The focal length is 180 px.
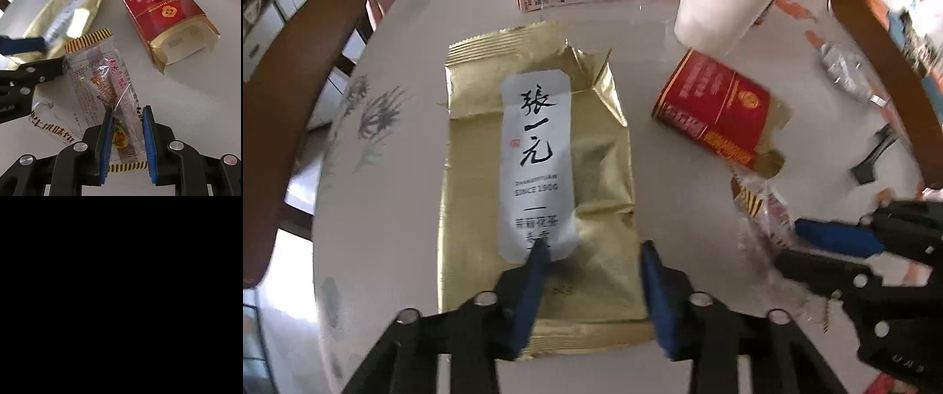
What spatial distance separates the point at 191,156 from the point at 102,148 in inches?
1.68

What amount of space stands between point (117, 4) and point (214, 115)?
0.160 metres

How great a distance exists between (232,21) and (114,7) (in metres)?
0.137

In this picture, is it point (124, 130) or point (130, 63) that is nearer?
point (124, 130)

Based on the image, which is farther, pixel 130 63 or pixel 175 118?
pixel 130 63

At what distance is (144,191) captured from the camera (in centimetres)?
14.0

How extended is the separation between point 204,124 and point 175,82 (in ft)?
0.150

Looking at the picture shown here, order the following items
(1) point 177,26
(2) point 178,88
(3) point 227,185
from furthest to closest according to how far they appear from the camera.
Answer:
(2) point 178,88 > (1) point 177,26 > (3) point 227,185

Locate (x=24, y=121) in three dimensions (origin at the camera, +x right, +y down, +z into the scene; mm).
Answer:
(-113, 31, 190)

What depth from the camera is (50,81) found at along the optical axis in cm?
18.1

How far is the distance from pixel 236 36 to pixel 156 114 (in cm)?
11.3

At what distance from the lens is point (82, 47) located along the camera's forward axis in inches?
5.86

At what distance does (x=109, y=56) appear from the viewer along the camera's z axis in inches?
5.59

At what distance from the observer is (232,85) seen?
0.139 meters

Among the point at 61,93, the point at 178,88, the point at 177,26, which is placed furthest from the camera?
the point at 61,93

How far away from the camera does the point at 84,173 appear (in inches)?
2.83

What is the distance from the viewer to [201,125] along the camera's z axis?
0.459 ft

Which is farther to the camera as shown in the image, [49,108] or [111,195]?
[49,108]

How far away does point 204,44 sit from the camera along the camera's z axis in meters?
0.147

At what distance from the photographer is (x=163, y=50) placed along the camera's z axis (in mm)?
139

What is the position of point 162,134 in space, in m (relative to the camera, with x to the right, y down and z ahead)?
(0.023, 0.021, 0.095)

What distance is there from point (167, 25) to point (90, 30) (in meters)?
0.095

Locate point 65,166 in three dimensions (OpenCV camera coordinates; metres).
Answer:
(-0.023, 0.030, 0.070)
